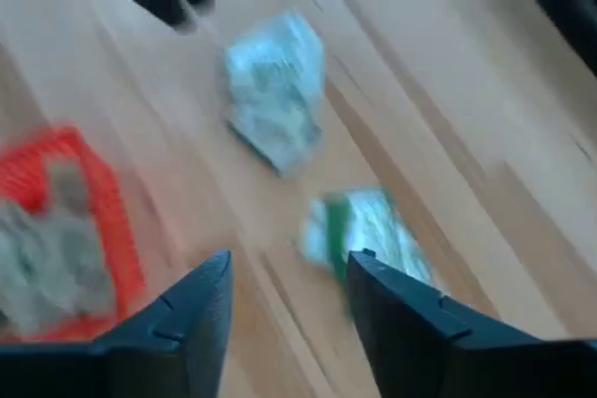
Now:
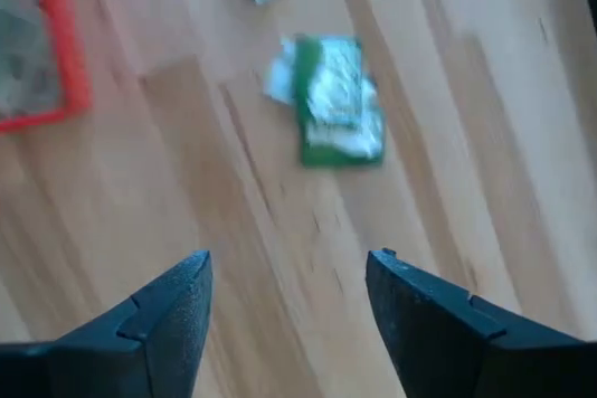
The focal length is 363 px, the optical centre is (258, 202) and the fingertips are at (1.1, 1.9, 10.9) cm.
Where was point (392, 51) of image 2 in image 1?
[424, 200]
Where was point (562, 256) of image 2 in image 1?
out of view
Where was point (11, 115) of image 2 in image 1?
[76, 314]
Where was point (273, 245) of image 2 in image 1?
out of view
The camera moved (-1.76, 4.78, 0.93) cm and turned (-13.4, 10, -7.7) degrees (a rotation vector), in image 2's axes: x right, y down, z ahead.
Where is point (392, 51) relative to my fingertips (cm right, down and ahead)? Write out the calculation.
Same point in image 1: (424, 200)
Lens distortion: small
With the camera's turn undone = (424, 200) rotated by (13.4, -10, 7.7) degrees = (359, 134)
Shift in y = 134 − 51 = 83 px
Pixels from centre = 134 − 202 = -68 px
Depth = (focal length × move down − pixels from centre × move ahead) ÷ shift = (363 × 4.78 − (-68) × 0.93) ÷ 83 = (1735.14 − (-63.24)) ÷ 83 = 1798.38 ÷ 83 = 21.7 cm
Right of the camera = (x − centre x) × depth ÷ focal length = (392 − 258) × 21.7 ÷ 363 = 8.0 cm
Down from the camera = (y − centre y) × depth ÷ focal length = (51 − 202) × 21.7 ÷ 363 = -9.0 cm
From the fingertips = (right, down, depth) − fingertips = (8.0, -9.0, 21.7) − (1.1, 1.9, 10.9) = (6.9, -10.9, 10.8) cm
If I closed now, would that point be between the fingertips? no
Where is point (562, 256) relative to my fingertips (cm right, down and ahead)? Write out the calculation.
Same point in image 1: out of view, so can't triangulate
Depth ≈ 24.1 cm
Right of the camera ≈ 20.5 cm
Down from the camera ≈ 3.7 cm
From the fingertips = (right, down, depth) − fingertips = (20.5, 3.7, 24.1) − (1.1, 1.9, 10.9) = (19.4, 1.8, 13.2) cm
If I closed now, would that point be between the fingertips? no
